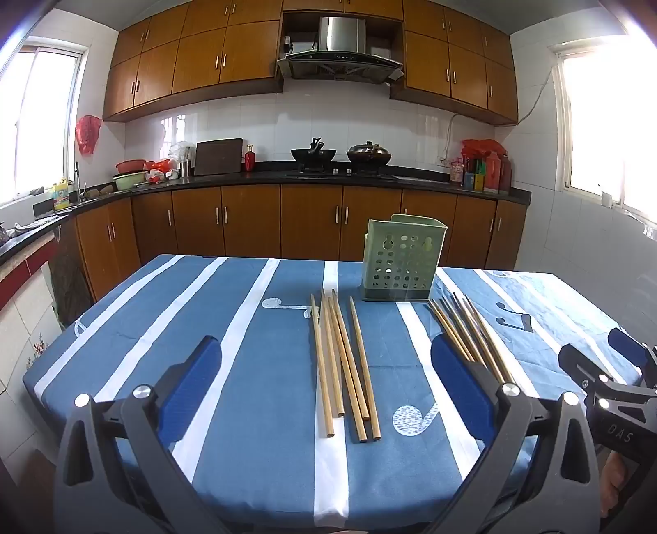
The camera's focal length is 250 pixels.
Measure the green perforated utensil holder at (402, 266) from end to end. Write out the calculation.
Real size ≈ 15.7 cm
Endpoints: (399, 301), (407, 215)
Size in the image = sqrt((407 - 399)^2 + (301 - 215)^2) = 86 px
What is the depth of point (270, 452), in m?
0.177
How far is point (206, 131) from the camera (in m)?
1.754
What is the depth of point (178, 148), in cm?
170.9
